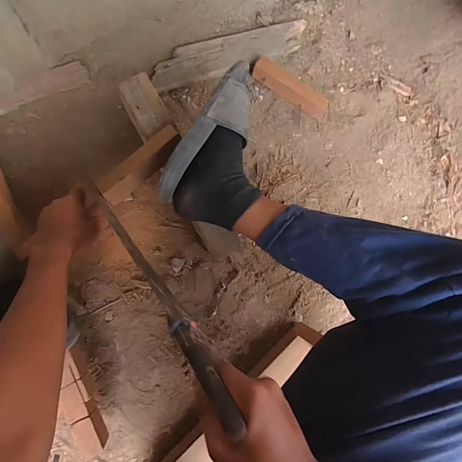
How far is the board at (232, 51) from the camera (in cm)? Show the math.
Endpoints: (151, 77), (301, 37)
Physical size ≈ 33.8 cm
Size in pixels = √((301 - 151)² + (77 - 37)²) = 155 px
Focal length ≈ 300 px
Depth = focal length × physical size / size in pixels = 300 × 33.8 / 155 = 65.4 cm
